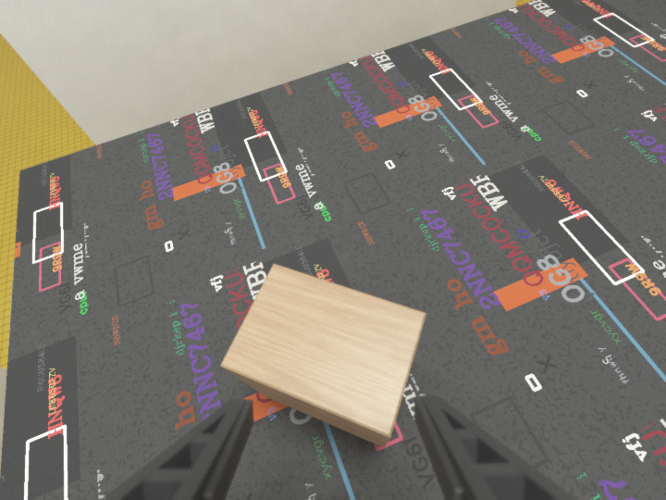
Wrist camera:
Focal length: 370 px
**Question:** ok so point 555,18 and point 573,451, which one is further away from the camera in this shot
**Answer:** point 555,18

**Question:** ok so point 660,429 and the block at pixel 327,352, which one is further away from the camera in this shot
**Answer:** point 660,429

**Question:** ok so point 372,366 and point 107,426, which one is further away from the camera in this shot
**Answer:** point 107,426

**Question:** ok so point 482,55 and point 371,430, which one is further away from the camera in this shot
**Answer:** point 482,55

